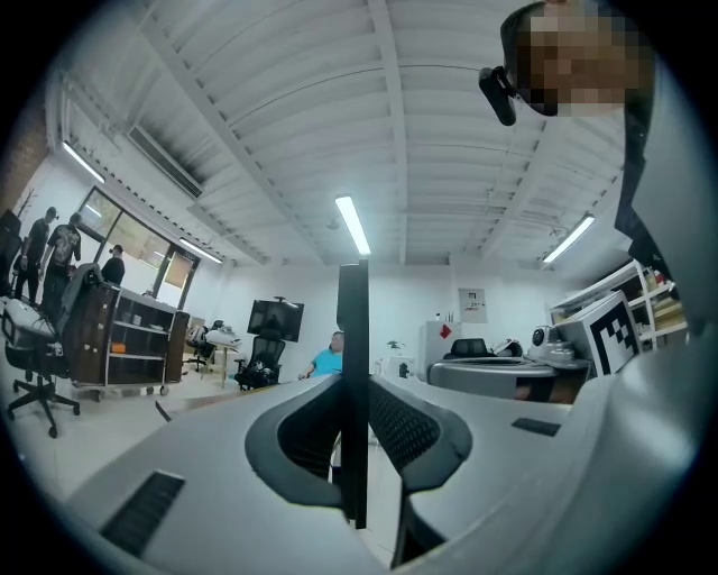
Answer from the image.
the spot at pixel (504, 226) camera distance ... 1.8 metres
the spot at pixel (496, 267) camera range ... 2.6 metres
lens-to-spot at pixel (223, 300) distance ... 3.6 metres
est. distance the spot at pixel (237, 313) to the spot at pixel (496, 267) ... 5.6 metres
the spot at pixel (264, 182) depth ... 1.7 metres
